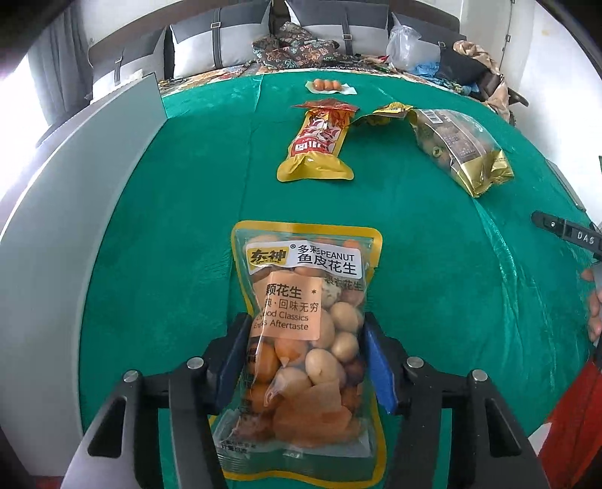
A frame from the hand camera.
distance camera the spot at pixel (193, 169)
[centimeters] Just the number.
20.9
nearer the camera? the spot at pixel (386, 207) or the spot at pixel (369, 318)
spot at pixel (369, 318)
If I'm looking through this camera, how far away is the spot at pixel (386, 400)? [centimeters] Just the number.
6.8
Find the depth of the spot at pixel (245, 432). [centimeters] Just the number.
7.5
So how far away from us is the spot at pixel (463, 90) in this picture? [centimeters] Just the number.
72.7
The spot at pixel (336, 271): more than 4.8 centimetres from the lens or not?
Yep
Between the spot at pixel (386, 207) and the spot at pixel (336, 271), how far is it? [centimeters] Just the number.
9.2
